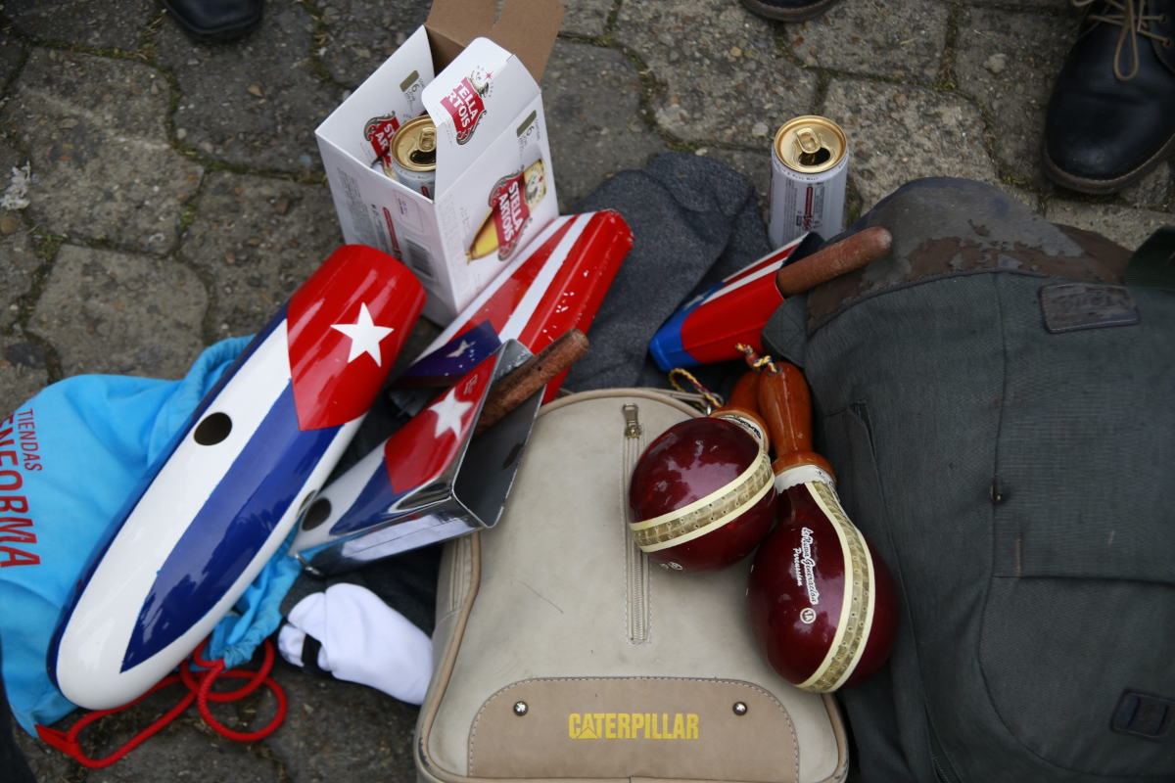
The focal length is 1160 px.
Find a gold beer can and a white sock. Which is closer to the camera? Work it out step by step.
Gold beer can: pixel (807, 180), depth ≈ 99.0 cm
White sock: pixel (360, 641), depth ≈ 89.7 cm
Compare the depths: 89.7 < 99.0
Closer to the camera: white sock
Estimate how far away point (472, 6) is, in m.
0.951
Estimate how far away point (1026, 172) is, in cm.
118.8
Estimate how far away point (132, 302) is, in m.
1.058
